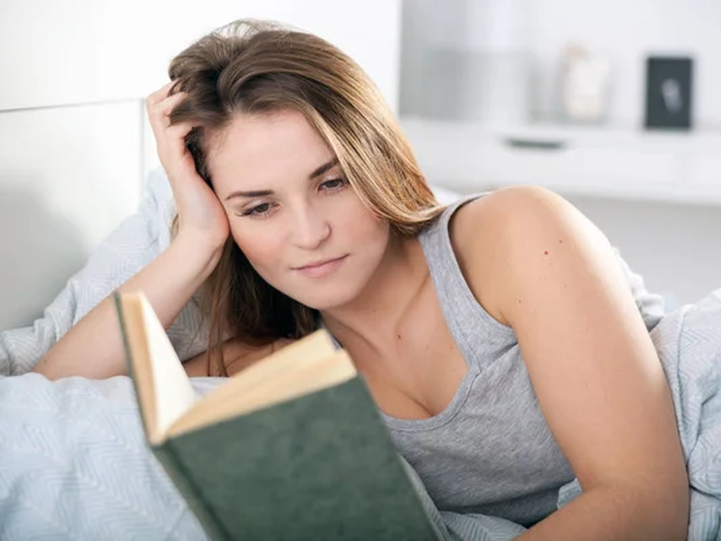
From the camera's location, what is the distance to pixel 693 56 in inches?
130

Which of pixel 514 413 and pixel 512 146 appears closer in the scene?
pixel 514 413

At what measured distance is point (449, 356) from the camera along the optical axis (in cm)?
135

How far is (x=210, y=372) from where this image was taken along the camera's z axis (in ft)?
4.79

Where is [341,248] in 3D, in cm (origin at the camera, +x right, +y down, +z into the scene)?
(-2, -3, 126)

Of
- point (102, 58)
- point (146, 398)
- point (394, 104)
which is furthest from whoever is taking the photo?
point (394, 104)

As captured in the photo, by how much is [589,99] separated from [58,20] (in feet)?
7.13

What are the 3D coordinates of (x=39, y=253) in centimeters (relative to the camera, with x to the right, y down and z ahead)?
(-47, -2, 151)

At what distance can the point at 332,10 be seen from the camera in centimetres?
247

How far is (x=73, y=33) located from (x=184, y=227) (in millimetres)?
365

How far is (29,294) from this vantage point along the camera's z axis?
150 centimetres

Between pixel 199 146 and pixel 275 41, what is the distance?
18cm

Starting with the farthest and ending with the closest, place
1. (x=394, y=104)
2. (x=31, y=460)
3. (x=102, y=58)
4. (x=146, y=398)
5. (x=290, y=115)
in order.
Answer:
(x=394, y=104) → (x=102, y=58) → (x=290, y=115) → (x=31, y=460) → (x=146, y=398)

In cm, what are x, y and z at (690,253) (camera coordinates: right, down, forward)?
(109, -6, 339)

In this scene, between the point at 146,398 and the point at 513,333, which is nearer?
the point at 146,398

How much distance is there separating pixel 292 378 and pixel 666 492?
0.55 meters

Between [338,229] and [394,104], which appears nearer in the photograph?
[338,229]

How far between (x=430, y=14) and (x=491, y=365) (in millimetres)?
2379

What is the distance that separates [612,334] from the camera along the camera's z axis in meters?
1.14

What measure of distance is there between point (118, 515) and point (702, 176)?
7.88 feet

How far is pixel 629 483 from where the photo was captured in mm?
1076

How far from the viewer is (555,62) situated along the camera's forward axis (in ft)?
11.4

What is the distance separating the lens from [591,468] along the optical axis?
111cm
